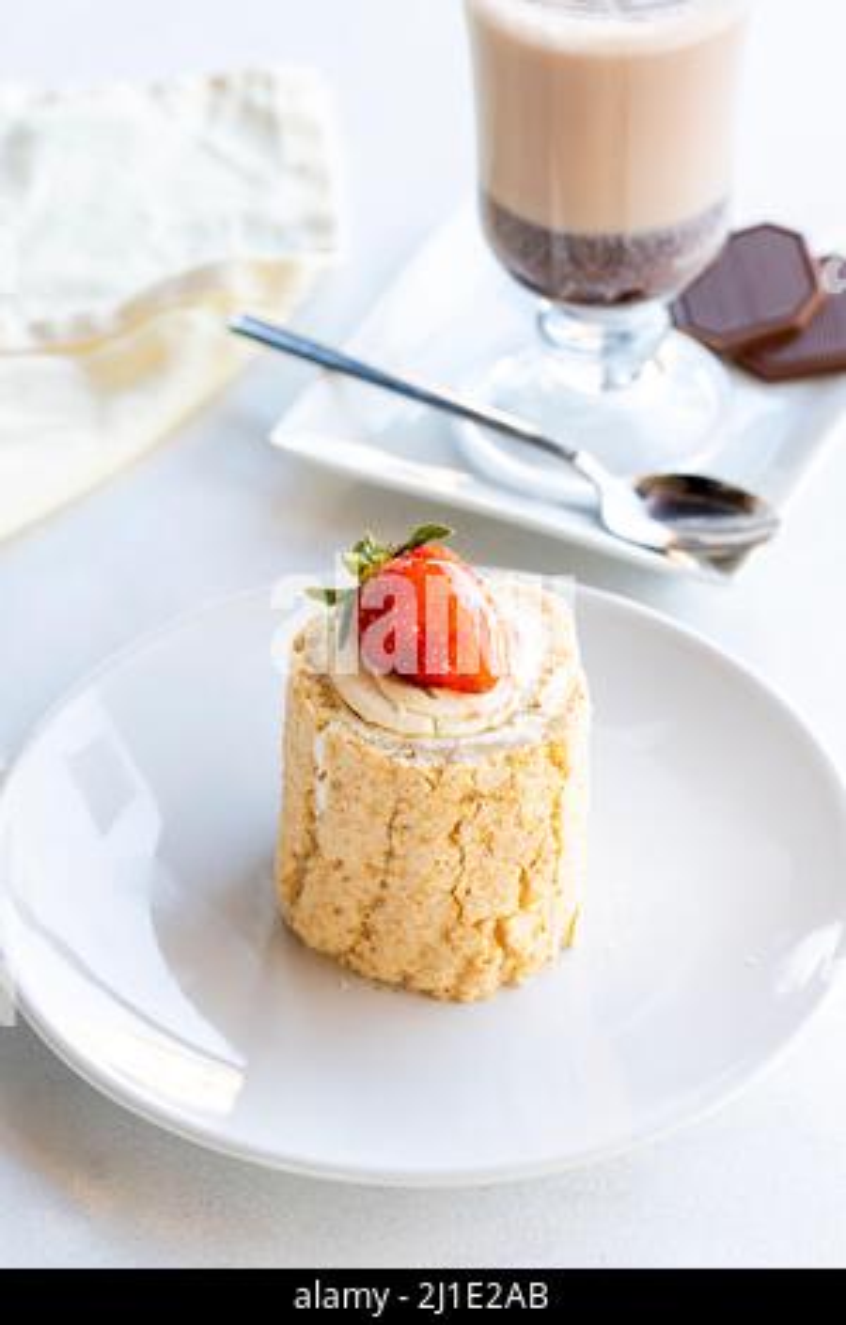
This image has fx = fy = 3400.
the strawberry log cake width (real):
5.9 centimeters
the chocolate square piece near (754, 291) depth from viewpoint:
84.6 centimeters
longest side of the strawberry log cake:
9.2 centimeters
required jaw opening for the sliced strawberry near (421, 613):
2.7 centimeters
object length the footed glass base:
6.7 centimeters
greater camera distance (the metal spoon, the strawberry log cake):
the metal spoon
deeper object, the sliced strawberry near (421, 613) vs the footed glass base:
the footed glass base
